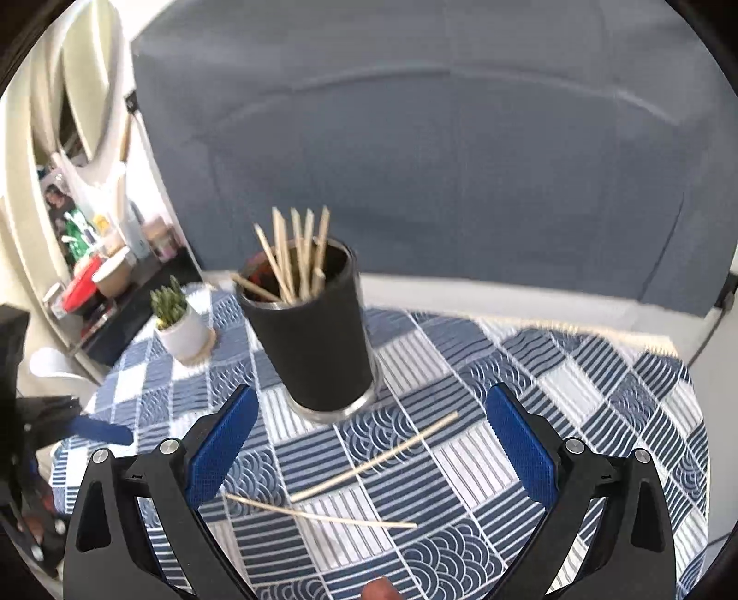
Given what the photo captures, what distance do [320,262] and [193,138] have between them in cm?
37.9

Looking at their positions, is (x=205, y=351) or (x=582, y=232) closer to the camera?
(x=582, y=232)

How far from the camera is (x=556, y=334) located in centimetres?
31.8

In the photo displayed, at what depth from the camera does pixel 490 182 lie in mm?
304

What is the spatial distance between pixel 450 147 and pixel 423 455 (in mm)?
341

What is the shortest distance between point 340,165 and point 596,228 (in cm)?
36.4

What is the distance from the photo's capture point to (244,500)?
220mm

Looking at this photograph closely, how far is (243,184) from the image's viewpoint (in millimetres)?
406

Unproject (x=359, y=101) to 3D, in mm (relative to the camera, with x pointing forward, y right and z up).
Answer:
(278, -10, 250)

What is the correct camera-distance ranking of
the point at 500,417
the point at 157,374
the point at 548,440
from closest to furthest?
the point at 548,440 → the point at 500,417 → the point at 157,374

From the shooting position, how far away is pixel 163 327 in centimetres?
33.8

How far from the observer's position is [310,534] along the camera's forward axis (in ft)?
0.64

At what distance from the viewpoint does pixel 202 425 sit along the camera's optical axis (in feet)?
0.26

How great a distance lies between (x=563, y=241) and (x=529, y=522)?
1.131 ft

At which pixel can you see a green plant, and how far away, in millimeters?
(182,323), 337 millimeters

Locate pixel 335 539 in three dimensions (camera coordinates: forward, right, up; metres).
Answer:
(0.190, -0.029, -0.207)

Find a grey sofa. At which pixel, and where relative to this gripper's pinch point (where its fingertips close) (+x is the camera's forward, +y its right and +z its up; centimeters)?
(438, 161), offset (17.8, 8.6, 21.5)

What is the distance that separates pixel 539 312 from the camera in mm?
394

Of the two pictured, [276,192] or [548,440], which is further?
[276,192]
